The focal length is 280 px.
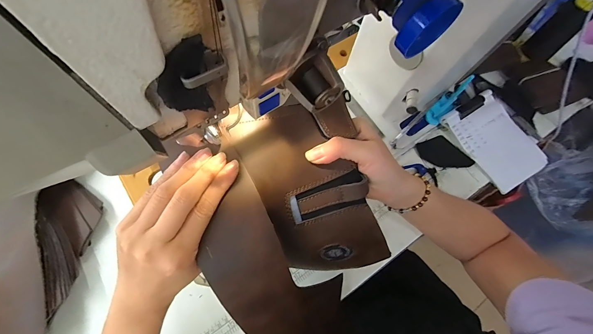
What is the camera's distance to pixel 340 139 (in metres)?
0.245

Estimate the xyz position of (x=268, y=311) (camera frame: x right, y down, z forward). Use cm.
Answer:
(-2.6, 13.4, 25.9)

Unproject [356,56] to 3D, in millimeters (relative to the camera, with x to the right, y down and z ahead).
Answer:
(97, -176, 440)

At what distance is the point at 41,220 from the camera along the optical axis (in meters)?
0.364

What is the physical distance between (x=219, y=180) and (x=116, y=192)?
298mm

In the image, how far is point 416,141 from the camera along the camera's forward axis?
1.479 feet

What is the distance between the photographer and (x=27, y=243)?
0.331m

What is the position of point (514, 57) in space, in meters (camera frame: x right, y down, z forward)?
(0.394, -0.198, 0.501)

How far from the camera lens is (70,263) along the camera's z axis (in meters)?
0.353

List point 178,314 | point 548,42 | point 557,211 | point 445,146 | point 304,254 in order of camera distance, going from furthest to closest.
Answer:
point 557,211 → point 548,42 → point 445,146 → point 178,314 → point 304,254

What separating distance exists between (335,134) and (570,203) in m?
0.631

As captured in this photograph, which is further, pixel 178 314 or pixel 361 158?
pixel 178 314

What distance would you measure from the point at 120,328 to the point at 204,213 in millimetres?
119

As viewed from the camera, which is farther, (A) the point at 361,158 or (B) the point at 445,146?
(B) the point at 445,146

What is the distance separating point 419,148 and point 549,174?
0.345 m

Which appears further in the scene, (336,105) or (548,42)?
(548,42)

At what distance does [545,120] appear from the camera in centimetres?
46.6

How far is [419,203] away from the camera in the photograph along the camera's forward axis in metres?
0.303

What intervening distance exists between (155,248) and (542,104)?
589 mm

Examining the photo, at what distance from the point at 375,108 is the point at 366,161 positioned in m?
0.244

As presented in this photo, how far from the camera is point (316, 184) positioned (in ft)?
0.842

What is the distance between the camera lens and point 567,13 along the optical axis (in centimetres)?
44.5

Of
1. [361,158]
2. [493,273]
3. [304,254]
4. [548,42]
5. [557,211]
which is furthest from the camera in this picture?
[557,211]
